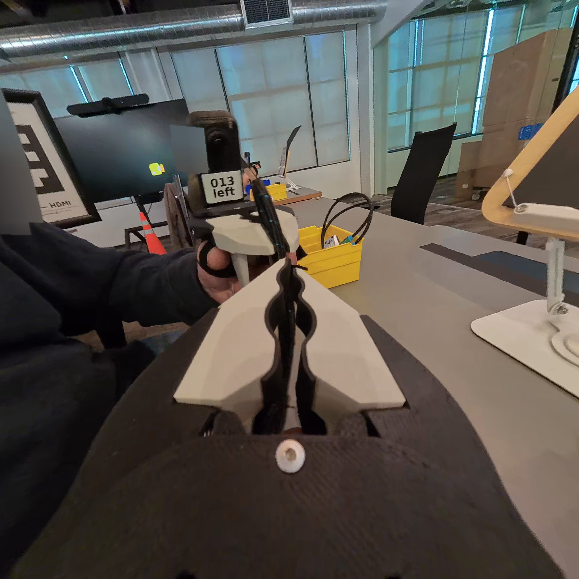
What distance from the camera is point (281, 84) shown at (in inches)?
171.88

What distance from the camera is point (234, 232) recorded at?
0.161m

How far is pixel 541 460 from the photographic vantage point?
0.720 feet

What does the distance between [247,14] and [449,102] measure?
402.3cm

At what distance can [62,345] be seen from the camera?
293 millimetres

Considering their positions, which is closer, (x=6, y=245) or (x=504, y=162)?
(x=6, y=245)

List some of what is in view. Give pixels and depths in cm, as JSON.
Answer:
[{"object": "white stand", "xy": [532, 332], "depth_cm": 34.7}]

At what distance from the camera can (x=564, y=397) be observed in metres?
0.266

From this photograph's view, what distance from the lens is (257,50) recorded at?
4.084 meters

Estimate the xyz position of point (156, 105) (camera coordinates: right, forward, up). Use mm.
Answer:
(-1627, 2982, 2256)

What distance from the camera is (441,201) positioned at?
151.42 inches

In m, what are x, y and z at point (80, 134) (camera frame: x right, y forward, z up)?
(-2.539, 2.953, 1.882)

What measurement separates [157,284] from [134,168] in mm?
3745

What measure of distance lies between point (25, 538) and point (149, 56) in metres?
5.387

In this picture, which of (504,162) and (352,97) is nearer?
(504,162)

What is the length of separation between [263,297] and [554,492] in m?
0.297

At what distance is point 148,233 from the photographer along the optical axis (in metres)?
3.388

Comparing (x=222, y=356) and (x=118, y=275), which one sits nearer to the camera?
(x=222, y=356)
